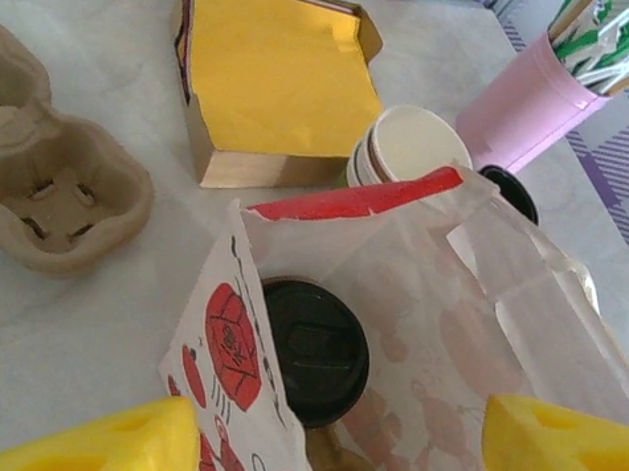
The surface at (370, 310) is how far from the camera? 341 mm or so.
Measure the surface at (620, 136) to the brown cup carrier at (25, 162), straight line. Somewhere around 747 mm.
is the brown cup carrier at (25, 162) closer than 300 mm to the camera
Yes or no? no
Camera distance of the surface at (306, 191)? The depth is 511 mm.
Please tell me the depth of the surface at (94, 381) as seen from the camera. Looks like 367 mm.
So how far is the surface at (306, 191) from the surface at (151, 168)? About 145 mm.
